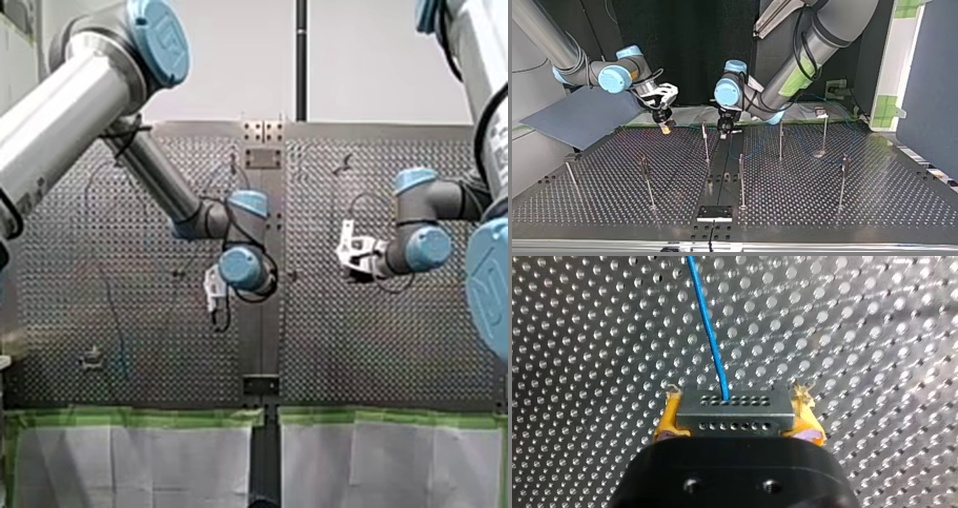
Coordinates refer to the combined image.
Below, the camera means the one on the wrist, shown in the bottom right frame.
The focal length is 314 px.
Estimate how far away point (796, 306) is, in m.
0.27
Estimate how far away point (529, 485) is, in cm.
41.0
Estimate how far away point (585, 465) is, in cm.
37.7
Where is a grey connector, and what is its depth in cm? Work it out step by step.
Location: (733, 419)
Edge pixels: (675, 415), (792, 409)
Size in the image = √((792 − 675)² + (415 − 409)²) = 117 px
Real size ≈ 4.3 cm
Depth = focal length × real size ÷ size in the image = 314 × 4.3 ÷ 117 = 11.5 cm
